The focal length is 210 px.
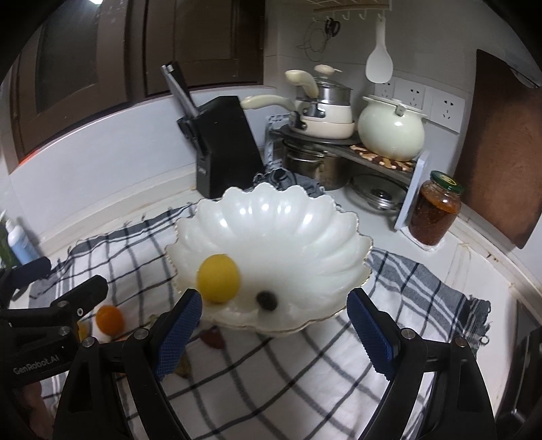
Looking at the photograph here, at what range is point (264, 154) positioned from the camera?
558 mm

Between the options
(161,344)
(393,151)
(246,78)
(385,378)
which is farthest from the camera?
(246,78)

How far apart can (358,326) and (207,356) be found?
200 millimetres

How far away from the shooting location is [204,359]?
0.677 ft

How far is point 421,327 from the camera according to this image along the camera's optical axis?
226 mm

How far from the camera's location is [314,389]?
0.18 metres

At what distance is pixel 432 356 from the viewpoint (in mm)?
54

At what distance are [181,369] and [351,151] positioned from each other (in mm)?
483

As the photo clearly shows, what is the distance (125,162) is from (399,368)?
55.1 centimetres

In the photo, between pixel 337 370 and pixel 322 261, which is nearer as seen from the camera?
pixel 337 370

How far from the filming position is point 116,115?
0.30 m

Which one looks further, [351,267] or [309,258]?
[309,258]

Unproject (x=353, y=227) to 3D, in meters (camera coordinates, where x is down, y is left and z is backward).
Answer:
(-0.008, -0.125, -0.313)

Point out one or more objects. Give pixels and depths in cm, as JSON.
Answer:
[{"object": "small dark fruit", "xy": [267, 301], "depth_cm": 24.8}, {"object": "yellow round fruit", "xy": [218, 278], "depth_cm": 23.8}, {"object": "white scalloped bowl", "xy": [271, 210], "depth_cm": 38.6}]

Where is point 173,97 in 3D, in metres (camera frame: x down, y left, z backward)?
(-0.312, 0.231, -0.366)

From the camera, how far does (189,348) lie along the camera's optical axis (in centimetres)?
21.5

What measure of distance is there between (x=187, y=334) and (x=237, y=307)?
0.17m

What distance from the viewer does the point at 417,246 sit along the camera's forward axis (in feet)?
1.20
